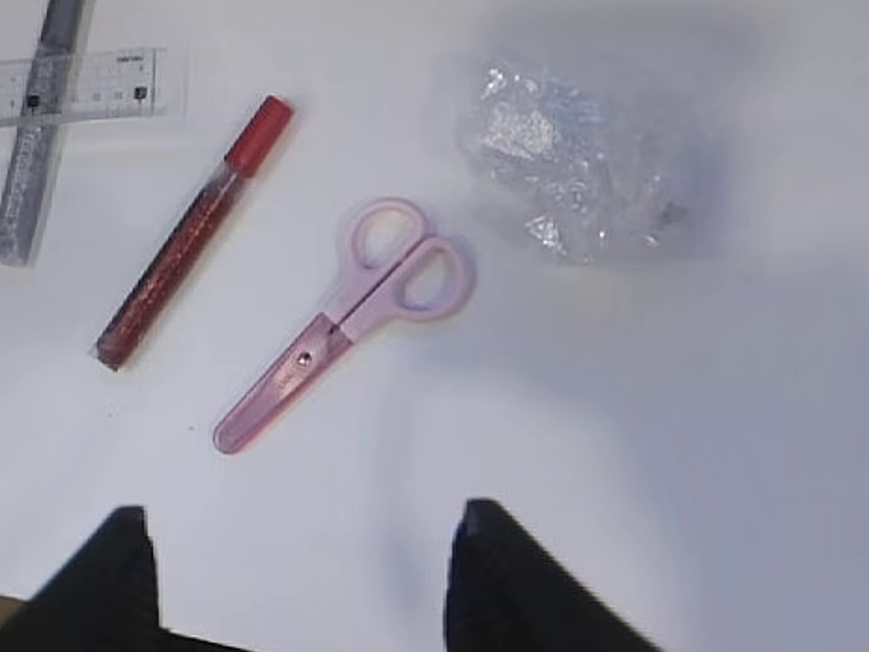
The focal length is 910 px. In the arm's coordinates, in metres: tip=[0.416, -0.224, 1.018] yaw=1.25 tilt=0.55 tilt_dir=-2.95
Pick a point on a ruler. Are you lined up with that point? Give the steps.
Ruler: at (133, 83)
Going straight down, the gripper lands at: (461, 428)
Error right in the picture ≈ -0.134 m
Error up in the picture ≈ 0.143 m
Picture right, in the arm's axes = (cos(yaw), sin(yaw)) = (cos(1.25), sin(1.25)) = (0.315, 0.949)
Picture up, in the arm's axes = (-sin(yaw), cos(yaw)) = (-0.949, 0.315)
Move = error right × picture right + error up × picture up = -0.134 × (0.315, 0.949) + 0.143 × (-0.949, 0.315) = (-0.178, -0.082) m
Target = tip + move = (0.416, -0.224) + (-0.178, -0.082) = (0.238, -0.306) m
Distance to move = √((-0.178)² + (-0.082)²) = 0.196 m
Lined up (within 0.02 m)? 0.196 ≥ 0.02, so no
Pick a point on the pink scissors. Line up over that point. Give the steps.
Pink scissors: at (369, 297)
Going straight down, the gripper lands at: (461, 428)
Error right in the picture ≈ -0.035 m
Error up in the picture ≈ 0.051 m
Picture right, in the arm's axes = (cos(yaw), sin(yaw)) = (cos(1.25), sin(1.25)) = (0.315, 0.949)
Picture up, in the arm's axes = (-sin(yaw), cos(yaw)) = (-0.949, 0.315)
Move = error right × picture right + error up × picture up = -0.035 × (0.315, 0.949) + 0.051 × (-0.949, 0.315) = (-0.059, -0.017) m
Target = tip + move = (0.416, -0.224) + (-0.059, -0.017) = (0.357, -0.241) m
Distance to move = √((-0.059)² + (-0.017)²) = 0.061 m
Already lined up (within 0.02 m)? 0.061 ≥ 0.02, so no
